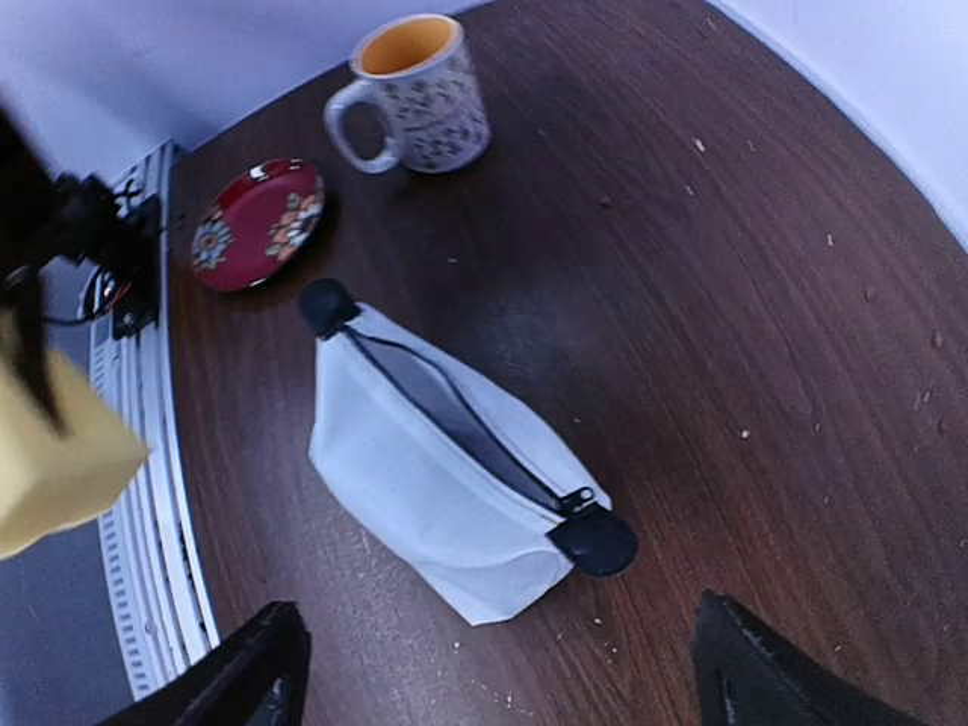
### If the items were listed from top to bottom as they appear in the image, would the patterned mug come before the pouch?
yes

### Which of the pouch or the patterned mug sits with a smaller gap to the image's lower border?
the pouch

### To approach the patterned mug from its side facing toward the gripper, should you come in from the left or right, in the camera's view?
right

